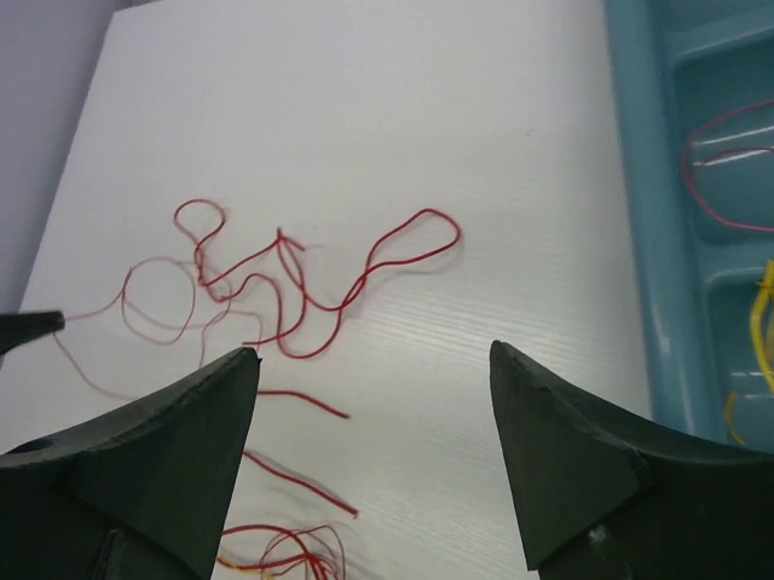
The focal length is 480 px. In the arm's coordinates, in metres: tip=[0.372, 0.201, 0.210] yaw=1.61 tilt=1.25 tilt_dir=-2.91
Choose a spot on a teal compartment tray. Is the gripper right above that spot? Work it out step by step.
Teal compartment tray: pixel (692, 59)
Where the gripper would land: (530, 403)
Error right in the picture ≈ 0.116 m
Error up in the picture ≈ 0.162 m
Picture right, in the arm's axes = (cos(yaw), sin(yaw)) = (cos(1.61), sin(1.61)) = (-0.039, 0.999)
Picture up, in the arm's axes = (-sin(yaw), cos(yaw)) = (-0.999, -0.039)
Move = error right · picture right + error up · picture up = 0.116 · (-0.039, 0.999) + 0.162 · (-0.999, -0.039) = (-0.166, 0.110) m
Goal = tip + move = (0.372, 0.201) + (-0.166, 0.110) = (0.206, 0.311) m
Distance to move = √((-0.166)² + 0.110²) = 0.199 m
Lined up (within 0.02 m)? 0.199 ≥ 0.02, so no
